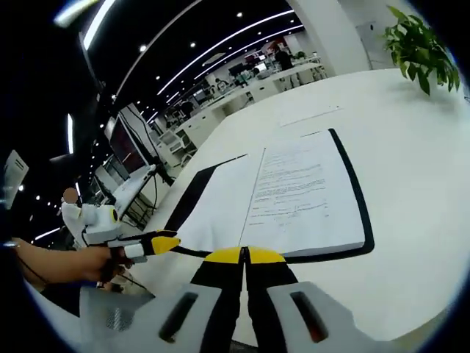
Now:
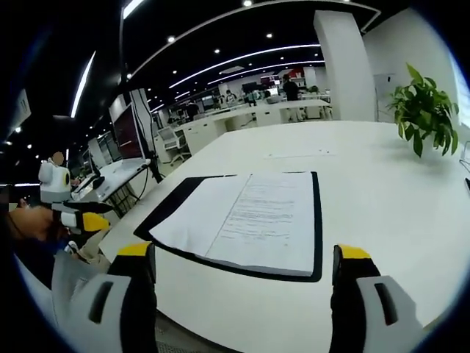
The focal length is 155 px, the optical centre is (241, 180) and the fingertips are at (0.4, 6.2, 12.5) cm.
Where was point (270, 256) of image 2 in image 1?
[312, 234]
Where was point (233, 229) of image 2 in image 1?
[261, 213]
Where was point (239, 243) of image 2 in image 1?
[272, 226]
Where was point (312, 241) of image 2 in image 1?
[355, 203]
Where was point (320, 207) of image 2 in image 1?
[350, 164]
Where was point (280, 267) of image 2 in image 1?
[326, 245]
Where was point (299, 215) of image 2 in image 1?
[331, 178]
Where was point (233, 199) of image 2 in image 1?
[252, 179]
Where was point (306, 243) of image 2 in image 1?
[348, 208]
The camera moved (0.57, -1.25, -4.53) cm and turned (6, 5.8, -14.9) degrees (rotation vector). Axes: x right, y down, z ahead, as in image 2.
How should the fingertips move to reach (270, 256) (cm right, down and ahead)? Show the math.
Match in image 1: (312, 234)
Lens distortion: too large to triangulate
Depth by eye ≈ 22.5 cm
Right of the camera ≈ 4.7 cm
Down from the camera ≈ 12.2 cm
From the fingertips = (right, down, depth) - fingertips = (4.7, 12.2, 22.5) - (0.4, 6.2, 12.5) = (4.3, 6.0, 10.0) cm
If I closed now, would that point be between the fingertips? no
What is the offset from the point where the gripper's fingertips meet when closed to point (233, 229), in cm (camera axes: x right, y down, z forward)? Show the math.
Match in image 1: (261, 213)
Lens distortion: small
Without the rotation = (261, 213) rotated by (-6, -5.8, 14.9) degrees = (234, 232)
Disparity in y = 232 - 229 = 3 px, too small to triangulate
Depth by eye ≈ 30.0 cm
Right of the camera ≈ -1.6 cm
Down from the camera ≈ 9.9 cm
From the fingertips = (right, down, depth) - fingertips = (-1.6, 9.9, 30.0) - (0.4, 6.2, 12.5) = (-2.0, 3.7, 17.5) cm
If I closed now, would that point be between the fingertips? no
